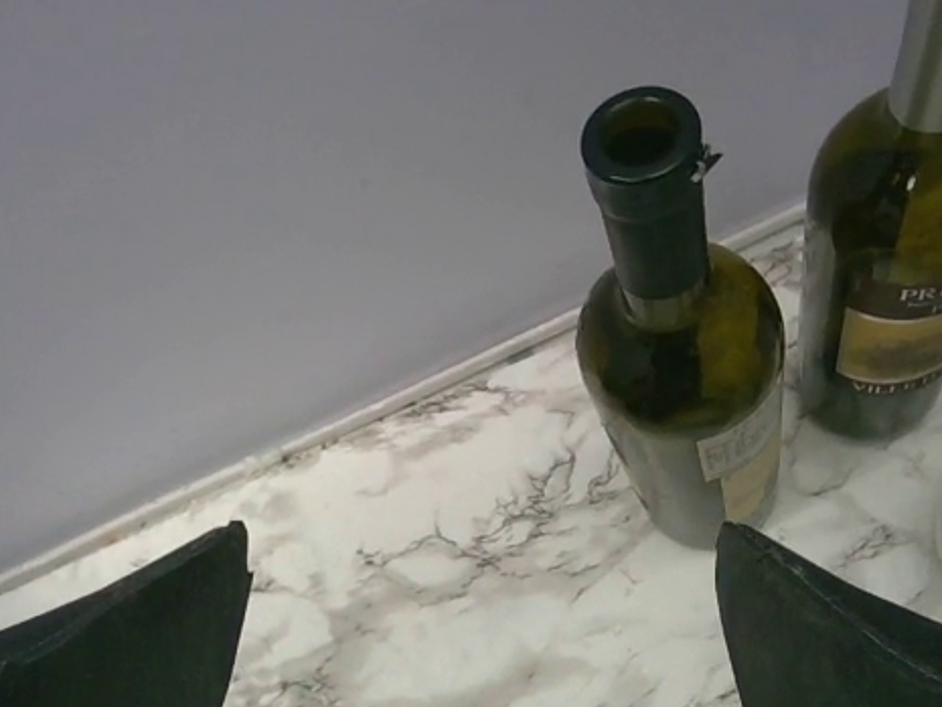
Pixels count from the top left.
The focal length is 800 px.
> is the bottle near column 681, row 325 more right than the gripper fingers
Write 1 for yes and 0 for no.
1
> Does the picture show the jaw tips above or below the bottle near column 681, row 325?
below
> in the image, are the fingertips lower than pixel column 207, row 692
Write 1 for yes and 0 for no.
0
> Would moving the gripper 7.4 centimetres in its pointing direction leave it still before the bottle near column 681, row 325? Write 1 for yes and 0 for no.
1
